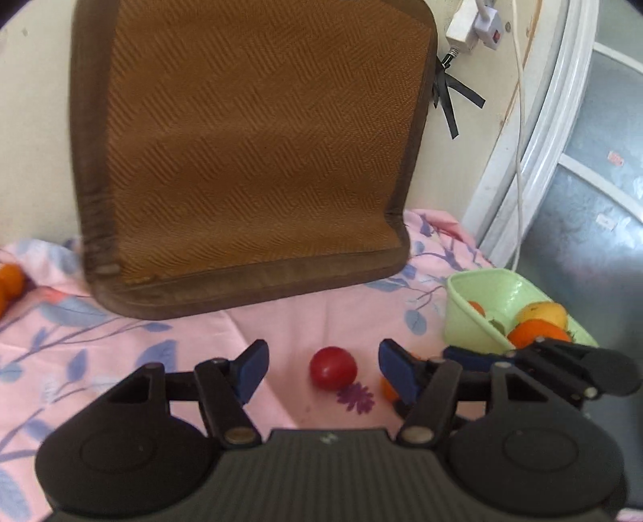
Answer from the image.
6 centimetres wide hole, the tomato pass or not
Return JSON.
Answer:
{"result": true}
